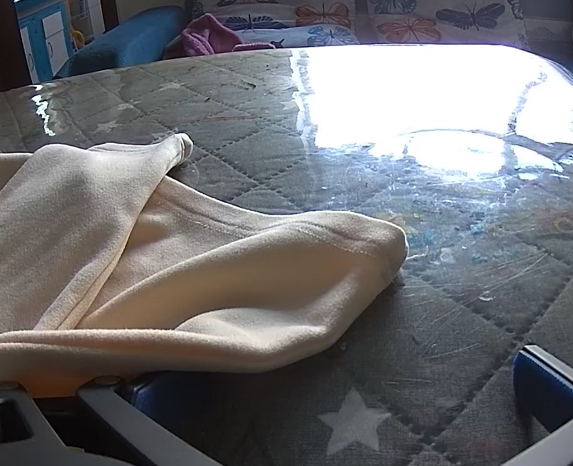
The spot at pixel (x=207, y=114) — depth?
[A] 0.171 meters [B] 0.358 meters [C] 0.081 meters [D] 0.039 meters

[B] 0.358 meters

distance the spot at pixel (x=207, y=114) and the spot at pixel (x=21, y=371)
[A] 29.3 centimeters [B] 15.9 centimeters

[A] 29.3 centimeters

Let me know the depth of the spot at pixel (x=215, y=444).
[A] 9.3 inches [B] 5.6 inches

[B] 5.6 inches

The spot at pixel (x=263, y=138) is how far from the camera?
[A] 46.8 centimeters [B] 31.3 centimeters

[B] 31.3 centimeters

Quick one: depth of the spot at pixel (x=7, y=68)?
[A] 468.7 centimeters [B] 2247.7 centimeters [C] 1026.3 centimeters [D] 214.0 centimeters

[D] 214.0 centimeters

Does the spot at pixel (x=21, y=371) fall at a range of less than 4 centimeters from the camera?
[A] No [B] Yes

[A] No

